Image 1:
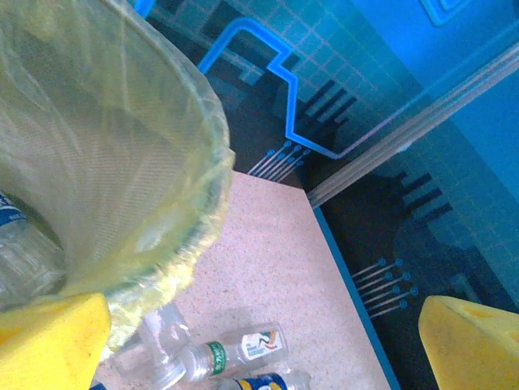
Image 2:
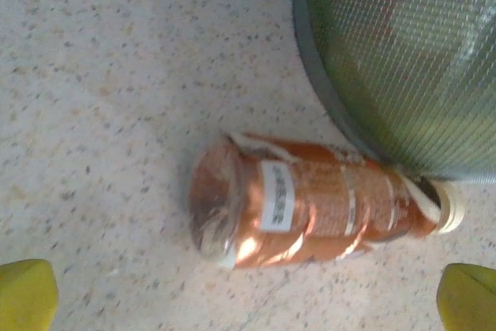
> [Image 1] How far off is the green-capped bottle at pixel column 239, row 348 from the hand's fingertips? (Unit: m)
0.367 m
